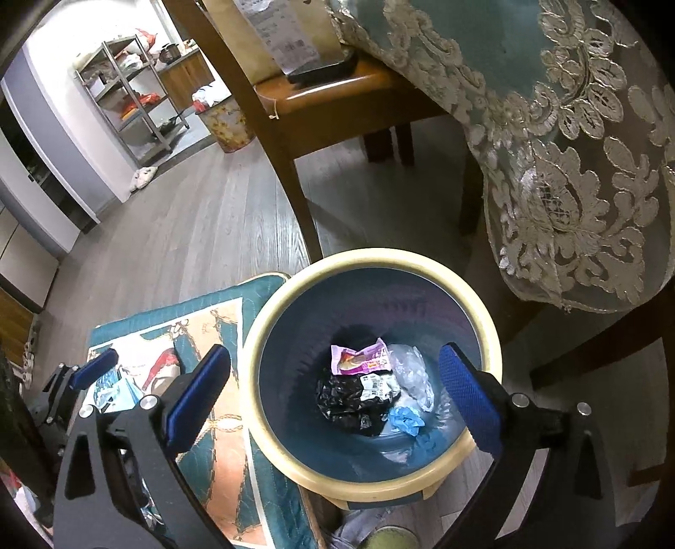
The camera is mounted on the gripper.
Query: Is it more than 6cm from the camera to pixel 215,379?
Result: Yes
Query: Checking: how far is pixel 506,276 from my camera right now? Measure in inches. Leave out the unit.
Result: 8
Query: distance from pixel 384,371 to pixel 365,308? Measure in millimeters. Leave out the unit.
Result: 152
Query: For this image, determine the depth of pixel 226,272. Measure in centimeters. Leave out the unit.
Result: 71
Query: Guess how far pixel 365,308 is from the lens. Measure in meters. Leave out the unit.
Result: 0.36
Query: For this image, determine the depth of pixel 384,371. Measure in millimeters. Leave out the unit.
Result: 434
